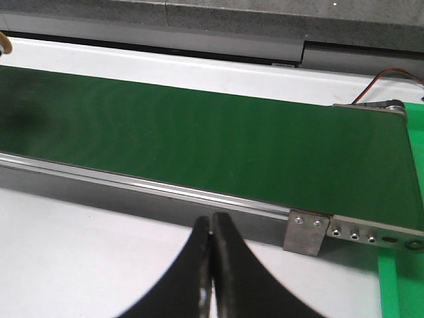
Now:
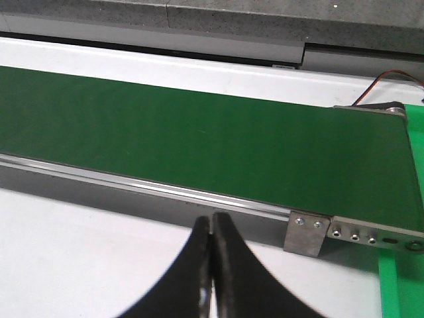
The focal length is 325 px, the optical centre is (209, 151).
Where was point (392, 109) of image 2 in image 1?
[392, 107]
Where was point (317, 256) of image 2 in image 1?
[316, 255]
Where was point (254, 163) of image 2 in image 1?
[253, 163]
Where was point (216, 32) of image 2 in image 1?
[215, 30]
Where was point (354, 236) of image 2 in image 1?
[354, 235]
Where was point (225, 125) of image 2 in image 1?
[225, 124]
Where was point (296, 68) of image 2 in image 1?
[296, 66]
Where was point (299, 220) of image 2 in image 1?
[298, 219]
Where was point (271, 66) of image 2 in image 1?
[270, 64]
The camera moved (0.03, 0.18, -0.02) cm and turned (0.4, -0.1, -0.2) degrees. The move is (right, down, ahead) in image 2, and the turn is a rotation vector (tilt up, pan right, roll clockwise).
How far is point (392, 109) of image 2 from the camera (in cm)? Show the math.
Match in image 1: (392, 107)
Lens distortion: small
Without the rotation = (392, 107) rotated by (-0.4, 0.1, 0.2) degrees = (393, 110)
Disparity in x = 393 − 392 = 1 px, too small to triangulate
Estimated depth ≈ 37.0 cm
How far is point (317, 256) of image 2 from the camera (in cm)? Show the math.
Match in image 1: (316, 255)
Lens distortion: small
Without the rotation = (316, 255) rotated by (-0.4, 0.1, 0.2) degrees = (317, 258)
Disparity in y = 258 − 256 = 2 px, too small to triangulate
Estimated depth ≈ 31.8 cm
